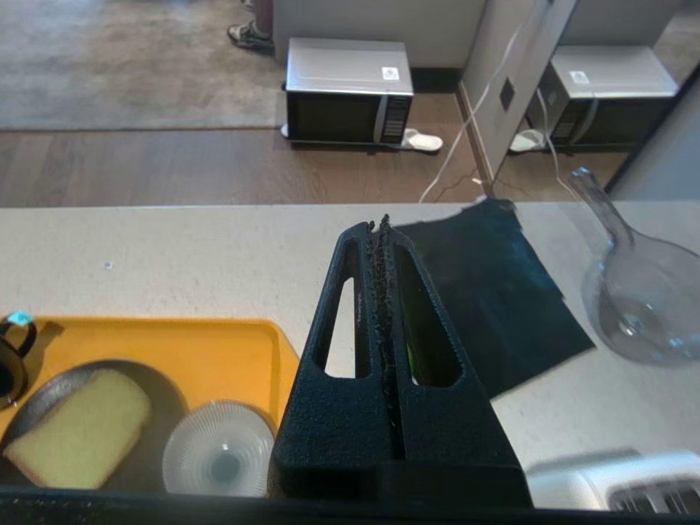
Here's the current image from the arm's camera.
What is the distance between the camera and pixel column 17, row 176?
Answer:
172 cm
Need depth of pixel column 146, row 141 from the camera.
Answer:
187 cm
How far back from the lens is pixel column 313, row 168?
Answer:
190 cm
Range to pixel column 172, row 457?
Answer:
46 cm
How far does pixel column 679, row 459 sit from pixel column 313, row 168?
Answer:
165 cm
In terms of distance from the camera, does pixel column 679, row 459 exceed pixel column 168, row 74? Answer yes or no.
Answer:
No
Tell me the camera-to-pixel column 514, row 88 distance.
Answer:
171 cm
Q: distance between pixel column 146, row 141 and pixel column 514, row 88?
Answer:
144 cm
